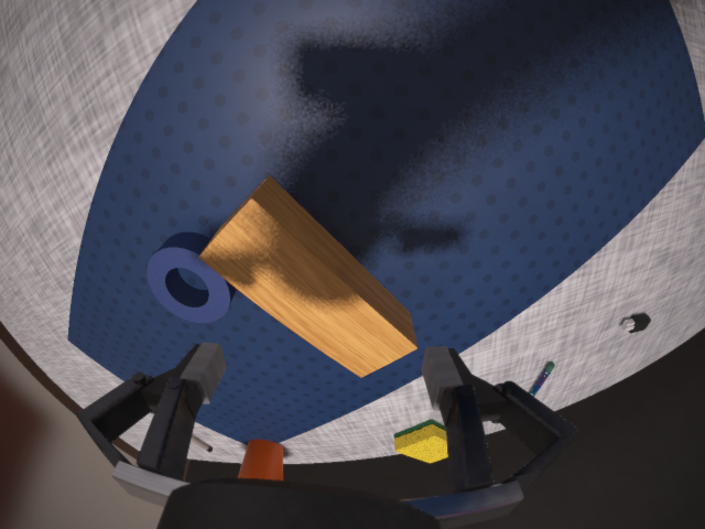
Prompt: With the block at pixel (310, 281) as zero, what's the depth of the pen at pixel (542, 378)? [cm] Return JSON.
Response: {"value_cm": 11.5}

Prompt: Less than 8 cm between the lens and point (164, 132)? Return JSON.
Response: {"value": false}

Prompt: Tell me if the sponge at pixel (423, 441) is nearer to the camera than 60 cm. Return JSON.
Response: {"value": true}

Prompt: Determine the distance from the plug at pixel (636, 323) to point (217, 201). [cm] Return JSON.
Response: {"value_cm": 40.4}

